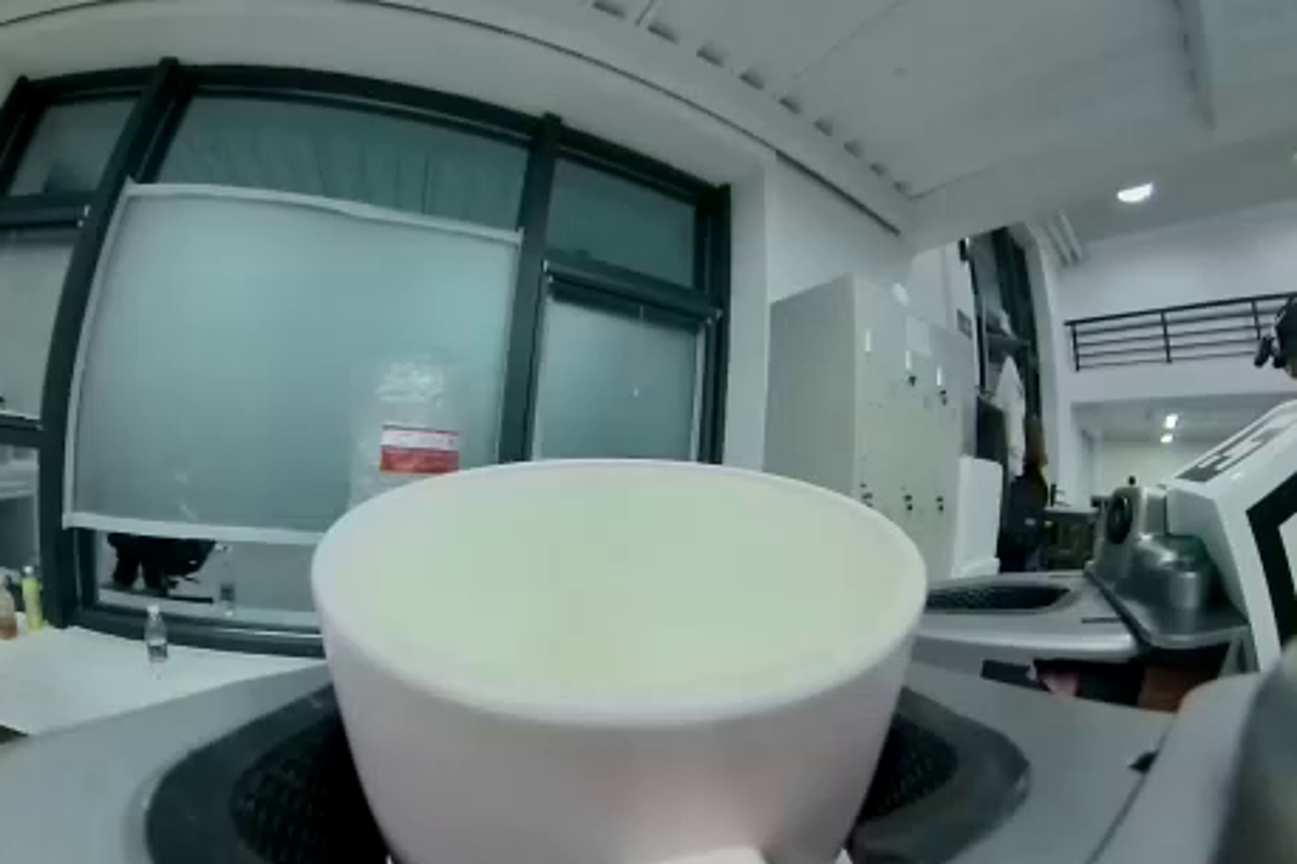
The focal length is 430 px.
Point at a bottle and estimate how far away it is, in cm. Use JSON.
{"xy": [414, 448], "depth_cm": 87.0}
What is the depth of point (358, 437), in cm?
85.7
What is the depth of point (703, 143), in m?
1.62
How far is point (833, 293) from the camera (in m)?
1.35
